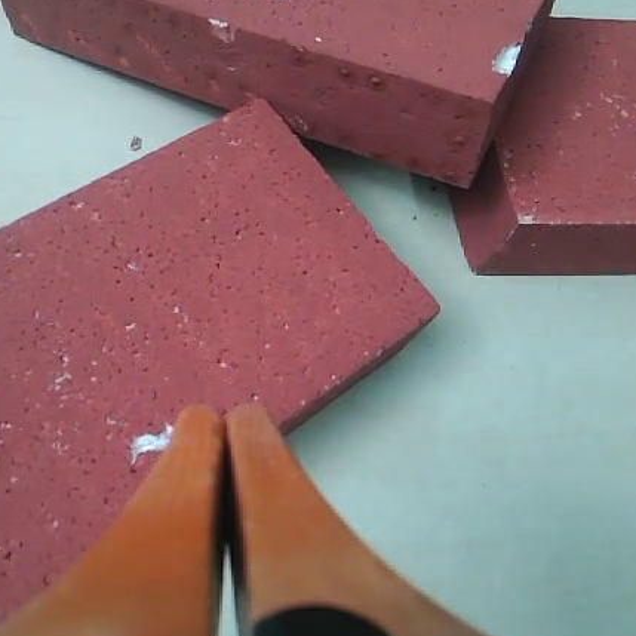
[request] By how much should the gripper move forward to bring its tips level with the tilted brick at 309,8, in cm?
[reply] Roughly 21.8 centimeters.
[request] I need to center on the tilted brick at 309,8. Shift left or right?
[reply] Right.
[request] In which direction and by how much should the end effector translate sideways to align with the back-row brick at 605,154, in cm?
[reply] Right: 17.4 centimeters.
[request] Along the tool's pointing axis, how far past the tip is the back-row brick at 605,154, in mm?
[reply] Roughly 230 millimeters.
